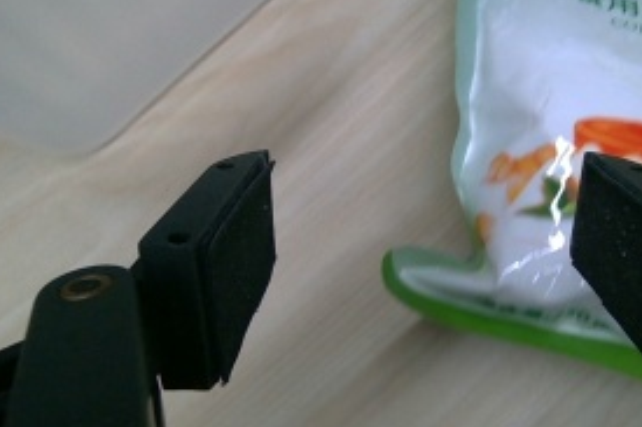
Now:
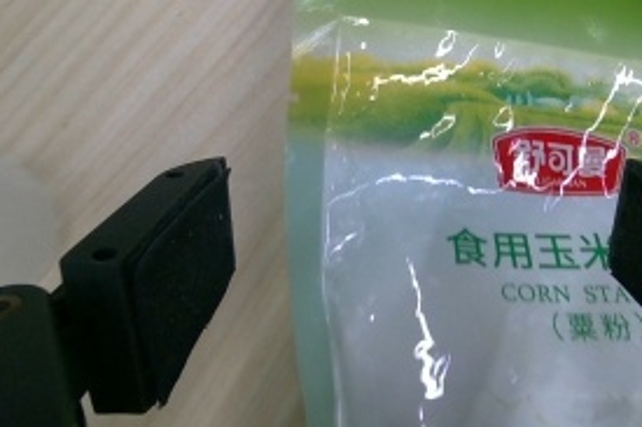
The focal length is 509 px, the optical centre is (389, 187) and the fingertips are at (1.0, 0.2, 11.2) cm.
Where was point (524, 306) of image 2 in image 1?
[625, 31]
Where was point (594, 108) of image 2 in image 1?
out of view
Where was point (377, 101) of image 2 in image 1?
out of view
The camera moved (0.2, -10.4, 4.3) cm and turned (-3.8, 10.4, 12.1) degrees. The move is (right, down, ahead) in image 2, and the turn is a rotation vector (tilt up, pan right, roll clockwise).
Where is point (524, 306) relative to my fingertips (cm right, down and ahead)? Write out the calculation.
Match in image 1: (625, 31)
Lens distortion: small
Without the rotation = (625, 31) rotated by (3.8, -10.4, -12.1) degrees = (486, -32)
Shift in y = -32 - 306 = -338 px
Pixels from centre = -32 - 187 = -219 px
Depth = (focal length * move down - pixels from centre * move ahead) / shift = (509 * (-10.4) - (-219) * 4.3) / (-338) = (-5293.6 - (-941.7)) / (-338) = -4351.9 / (-338) = 12.9 cm
Right of the camera = (x - centre x) * depth / focal length = (524 - 389) * 12.9 / 509 = 3.4 cm
Down from the camera = (y - centre y) * depth / focal length = (306 - 187) * 12.9 / 509 = 3.0 cm
From the fingertips = (right, down, depth) - fingertips = (3.4, 3.0, 12.9) - (1.0, 0.2, 11.2) = (2.4, 2.8, 1.7) cm
Between the fingers? no
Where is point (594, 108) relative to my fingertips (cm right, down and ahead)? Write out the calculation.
Match in image 1: out of view, so can't triangulate
Estimated depth ~ 13.9 cm
Right of the camera = (x - centre x) * depth / focal length = (594 - 389) * 13.9 / 509 = 5.6 cm
Down from the camera = (y - centre y) * depth / focal length = (108 - 187) * 13.9 / 509 = -2.2 cm
From the fingertips = (right, down, depth) - fingertips = (5.6, -2.2, 13.9) - (1.0, 0.2, 11.2) = (4.6, -2.4, 2.7) cm
Between the fingers? no
